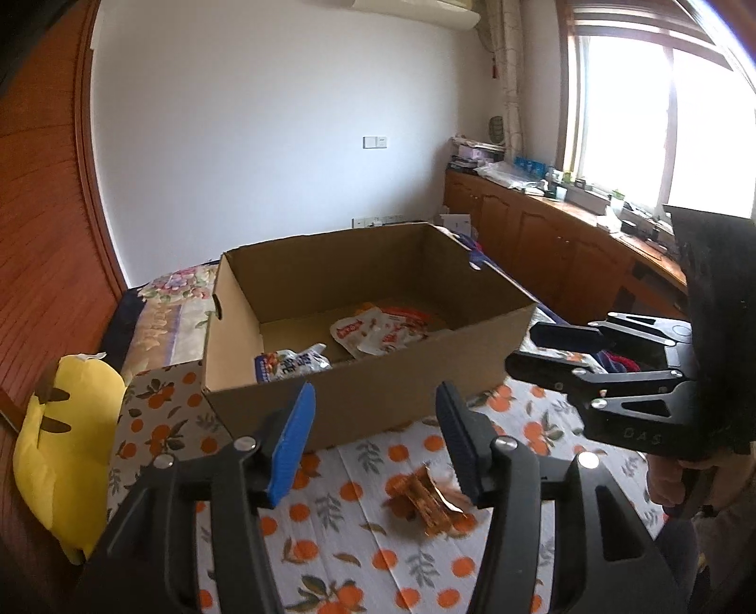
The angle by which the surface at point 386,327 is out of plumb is 74°.
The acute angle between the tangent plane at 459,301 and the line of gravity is 4°.
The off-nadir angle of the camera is 54°.
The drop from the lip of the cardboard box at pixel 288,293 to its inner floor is 11.9 cm.
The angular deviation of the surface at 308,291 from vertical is 2°.
